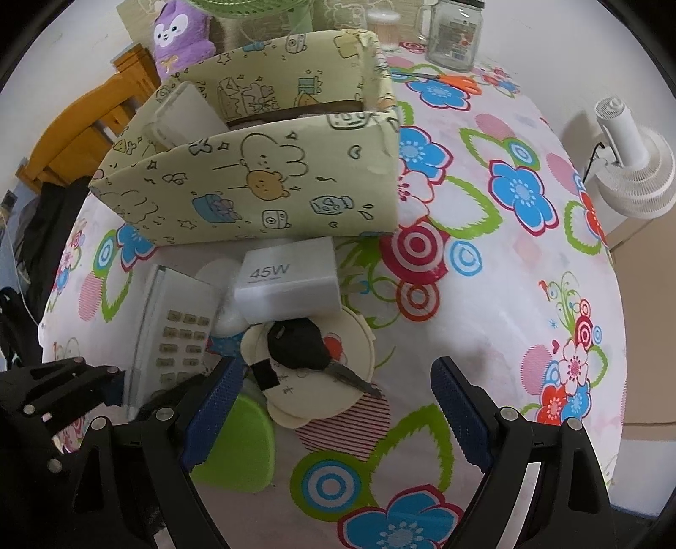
Input: Seen from the camera, which is farther off, the point at 368,74 or the point at 329,132?
Output: point at 368,74
Input: What's the depth to the black car key near 303,345, in millimeters?
Output: 147
Input: whether the point at 430,206 is farther from the viewer than the point at 392,423
True or false?
Output: true
Input: How long would a straight line from the black car key near 303,345 to the point at 430,206 be, in millimeters?
Output: 138
Input: Measure the straight-line distance from the point at 392,423 to the point at 368,74. I need it in millimeters.
Output: 233
Input: If I'm looking through this camera, how far away is the point at 121,258, in millimeters?
Output: 200
Input: Tell me how far it is between the point at 329,132 and the point at 294,228. I need it in millimeters.
Output: 80
Input: what depth is the point at 294,228 at
I need it in millimeters.
Output: 163
